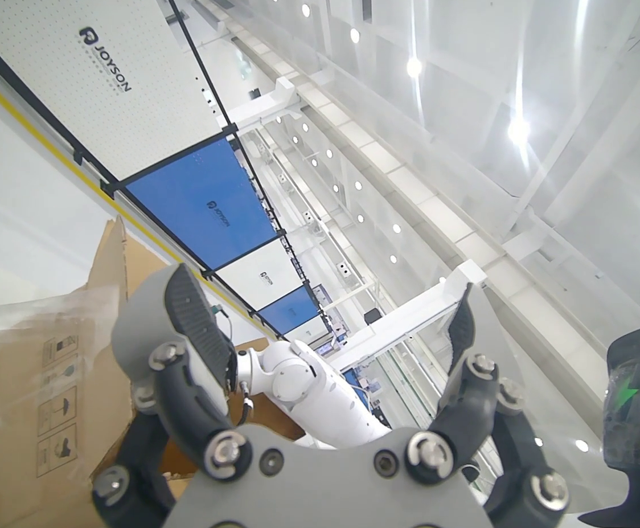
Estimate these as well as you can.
Of pixel 296,287 and pixel 405,95, which sits deeper in the scene? Pixel 405,95
Which one is farther, camera-wise: pixel 530,264 or pixel 583,190? Pixel 530,264
How much distance separates the camera from pixel 508,9 (centimetres)? Roughly is fine. Don't use digits. Three hundred twenty-five centimetres
I need the actual distance from pixel 296,287 to pixel 408,132, not the on-screen one. Answer in centimetres. Roughly is fine. Don't use digits. Four hundred sixteen centimetres
please estimate depth for pixel 408,132
Answer in centimetres. Roughly is fine. Don't use digits. Five hundred eighty-four centimetres
